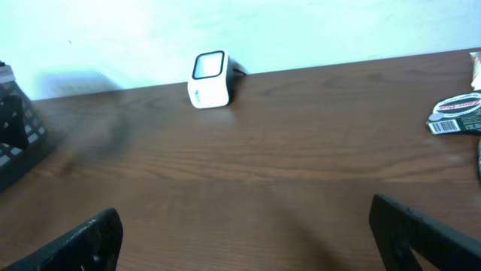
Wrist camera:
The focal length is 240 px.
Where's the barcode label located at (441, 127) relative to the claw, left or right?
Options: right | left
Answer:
right
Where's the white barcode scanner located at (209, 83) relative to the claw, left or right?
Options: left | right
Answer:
left
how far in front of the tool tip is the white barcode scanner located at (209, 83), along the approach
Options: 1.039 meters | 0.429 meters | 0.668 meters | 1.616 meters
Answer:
0.429 meters
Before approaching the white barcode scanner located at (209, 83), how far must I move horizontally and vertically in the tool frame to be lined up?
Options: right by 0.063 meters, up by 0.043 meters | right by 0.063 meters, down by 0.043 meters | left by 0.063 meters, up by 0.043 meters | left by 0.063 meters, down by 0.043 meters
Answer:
left by 0.063 meters, down by 0.043 meters
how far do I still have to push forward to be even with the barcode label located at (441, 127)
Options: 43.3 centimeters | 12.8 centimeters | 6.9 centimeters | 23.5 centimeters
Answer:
23.5 centimeters
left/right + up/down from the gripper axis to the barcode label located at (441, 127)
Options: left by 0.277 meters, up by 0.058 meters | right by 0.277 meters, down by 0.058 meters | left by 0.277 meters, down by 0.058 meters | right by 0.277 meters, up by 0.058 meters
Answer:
right by 0.277 meters, down by 0.058 meters
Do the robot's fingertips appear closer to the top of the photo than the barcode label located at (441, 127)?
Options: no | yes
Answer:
no
